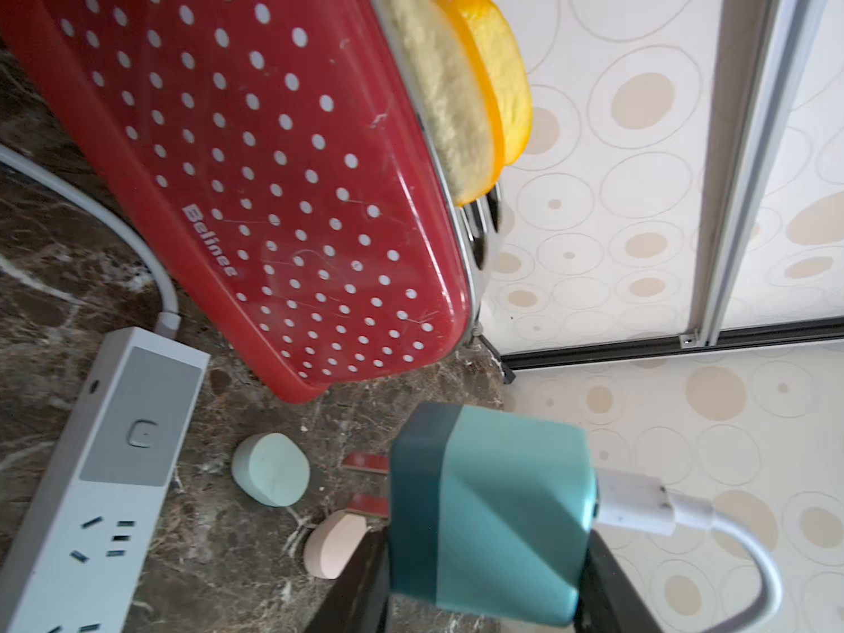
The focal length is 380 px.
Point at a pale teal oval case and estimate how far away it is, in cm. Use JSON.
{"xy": [270, 468], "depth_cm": 27.9}
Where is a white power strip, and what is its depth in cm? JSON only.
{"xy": [88, 495], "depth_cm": 18.1}
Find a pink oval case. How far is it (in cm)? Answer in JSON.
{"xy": [334, 551], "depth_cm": 32.5}
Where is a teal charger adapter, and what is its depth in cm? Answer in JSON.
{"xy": [492, 513], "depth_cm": 7.8}
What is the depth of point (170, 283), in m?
0.241
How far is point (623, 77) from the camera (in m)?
0.362
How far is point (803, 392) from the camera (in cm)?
70.8
